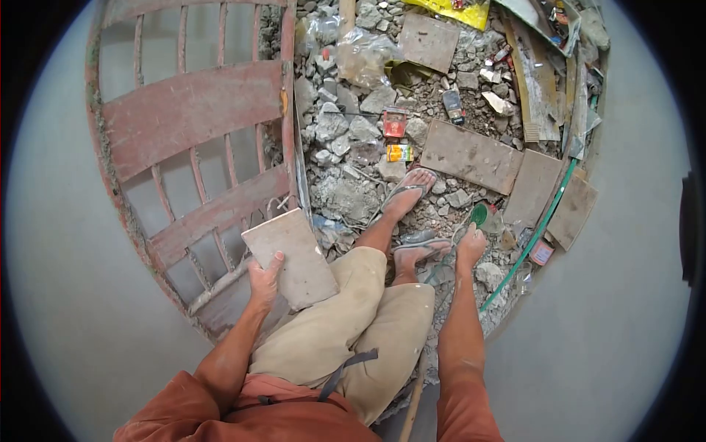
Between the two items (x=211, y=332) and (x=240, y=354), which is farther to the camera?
(x=211, y=332)

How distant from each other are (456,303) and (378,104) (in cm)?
64.1

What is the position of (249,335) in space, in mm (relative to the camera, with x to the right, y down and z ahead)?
(-198, 207, 372)

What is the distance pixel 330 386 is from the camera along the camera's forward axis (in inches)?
14.20

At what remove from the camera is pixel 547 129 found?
508mm

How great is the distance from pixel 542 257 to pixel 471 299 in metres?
0.57

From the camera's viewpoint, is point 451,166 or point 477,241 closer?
point 477,241

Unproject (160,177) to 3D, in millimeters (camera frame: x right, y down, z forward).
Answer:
(-471, -125, 398)

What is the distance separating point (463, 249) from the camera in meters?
0.51

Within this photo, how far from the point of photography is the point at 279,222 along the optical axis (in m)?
0.39

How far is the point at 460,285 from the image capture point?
47.0 centimetres

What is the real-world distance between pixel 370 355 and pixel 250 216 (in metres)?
0.59

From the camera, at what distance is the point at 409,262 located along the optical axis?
84.7 cm

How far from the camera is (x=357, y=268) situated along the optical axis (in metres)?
0.55

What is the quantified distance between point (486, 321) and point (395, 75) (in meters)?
1.25

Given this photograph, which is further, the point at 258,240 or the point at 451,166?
the point at 451,166

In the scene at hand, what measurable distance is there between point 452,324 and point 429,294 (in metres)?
0.20

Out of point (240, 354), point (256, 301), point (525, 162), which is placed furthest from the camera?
point (525, 162)

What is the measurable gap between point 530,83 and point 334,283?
2.883 feet

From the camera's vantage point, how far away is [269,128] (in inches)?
30.97

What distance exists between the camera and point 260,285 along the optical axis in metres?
0.40

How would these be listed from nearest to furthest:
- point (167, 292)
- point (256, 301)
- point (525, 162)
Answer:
1. point (256, 301)
2. point (167, 292)
3. point (525, 162)

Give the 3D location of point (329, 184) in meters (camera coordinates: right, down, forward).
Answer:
(-0.094, -0.181, 0.933)
